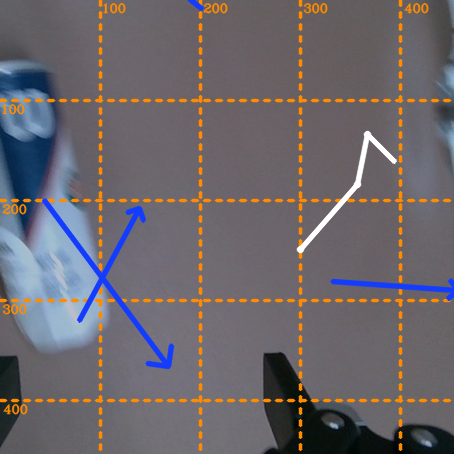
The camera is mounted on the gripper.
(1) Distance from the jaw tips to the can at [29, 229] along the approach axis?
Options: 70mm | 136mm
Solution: 136mm
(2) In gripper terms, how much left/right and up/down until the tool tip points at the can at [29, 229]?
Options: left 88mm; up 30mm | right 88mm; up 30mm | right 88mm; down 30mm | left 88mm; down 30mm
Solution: left 88mm; up 30mm
